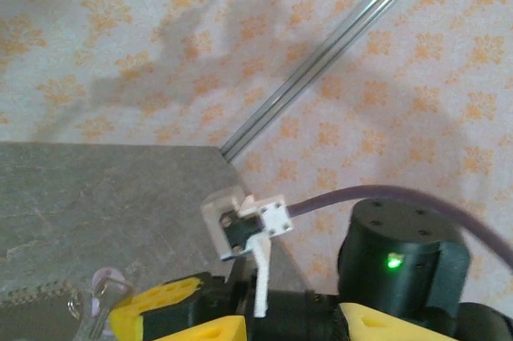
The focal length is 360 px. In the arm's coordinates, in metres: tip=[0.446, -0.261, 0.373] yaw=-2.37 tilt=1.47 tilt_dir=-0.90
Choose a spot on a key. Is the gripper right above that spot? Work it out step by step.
Key: pixel (112, 292)
Going straight down, the gripper lands: below the picture
Gap right in the picture ≈ -0.010 m
Gap up in the picture ≈ 0.103 m
Picture right, in the arm's axes = (cos(yaw), sin(yaw)) = (cos(-2.37), sin(-2.37)) = (-0.717, -0.697)
Picture up, in the arm's axes = (-sin(yaw), cos(yaw)) = (0.697, -0.717)
Move = gap right × picture right + gap up × picture up = -0.010 × (-0.717, -0.697) + 0.103 × (0.697, -0.717) = (0.079, -0.067) m
Goal = tip + move = (0.446, -0.261) + (0.079, -0.067) = (0.525, -0.328) m
Length of the move = √(0.079² + (-0.067)²) = 0.104 m
Lined up (within 0.02 m)? 0.104 ≥ 0.02, so no
